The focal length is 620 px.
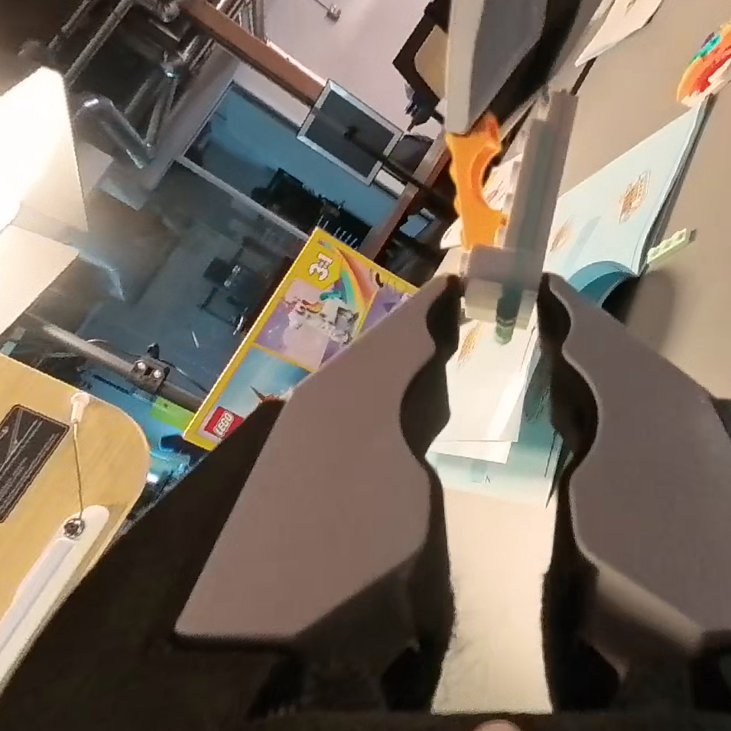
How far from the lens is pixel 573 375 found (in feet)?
0.32

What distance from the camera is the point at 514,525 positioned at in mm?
271

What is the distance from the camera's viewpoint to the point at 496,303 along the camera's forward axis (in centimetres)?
12.9

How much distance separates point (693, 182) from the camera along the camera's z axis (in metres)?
0.28

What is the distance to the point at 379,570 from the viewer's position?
7.1 centimetres

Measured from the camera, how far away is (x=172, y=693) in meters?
0.07
